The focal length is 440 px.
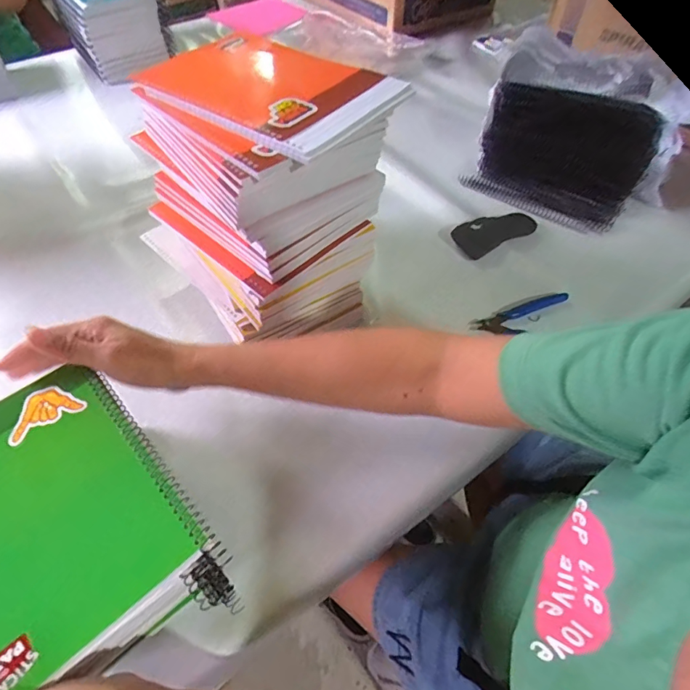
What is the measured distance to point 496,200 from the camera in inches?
26.35

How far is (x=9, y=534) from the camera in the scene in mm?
322

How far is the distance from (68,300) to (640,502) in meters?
0.626

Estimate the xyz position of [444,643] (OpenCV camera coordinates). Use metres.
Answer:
(0.106, 0.317, 0.470)

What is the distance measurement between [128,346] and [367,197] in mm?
259

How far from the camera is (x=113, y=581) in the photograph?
0.348 metres

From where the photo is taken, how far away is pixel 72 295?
570mm

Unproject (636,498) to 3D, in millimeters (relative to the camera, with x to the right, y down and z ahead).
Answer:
(161, 85, 245)

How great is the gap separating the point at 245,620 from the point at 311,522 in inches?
3.65

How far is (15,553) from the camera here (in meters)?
0.321

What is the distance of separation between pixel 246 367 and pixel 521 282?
37.4 cm

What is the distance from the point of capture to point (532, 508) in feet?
1.691

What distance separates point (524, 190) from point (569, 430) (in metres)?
0.522

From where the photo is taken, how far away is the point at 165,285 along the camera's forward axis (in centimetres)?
56.6

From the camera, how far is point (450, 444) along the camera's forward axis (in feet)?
1.389

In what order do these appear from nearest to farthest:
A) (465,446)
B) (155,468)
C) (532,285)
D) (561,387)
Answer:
(561,387) → (155,468) → (465,446) → (532,285)

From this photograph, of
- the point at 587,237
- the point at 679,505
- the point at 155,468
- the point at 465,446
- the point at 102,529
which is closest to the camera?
the point at 679,505

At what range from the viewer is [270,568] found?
15.13 inches

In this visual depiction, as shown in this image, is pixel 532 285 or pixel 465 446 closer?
pixel 465 446

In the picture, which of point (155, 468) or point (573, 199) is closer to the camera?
point (155, 468)

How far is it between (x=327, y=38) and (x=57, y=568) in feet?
3.864

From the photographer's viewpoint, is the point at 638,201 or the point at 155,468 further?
the point at 638,201

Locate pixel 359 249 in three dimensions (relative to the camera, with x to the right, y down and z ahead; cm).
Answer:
(1.6, -10.3, 47.7)
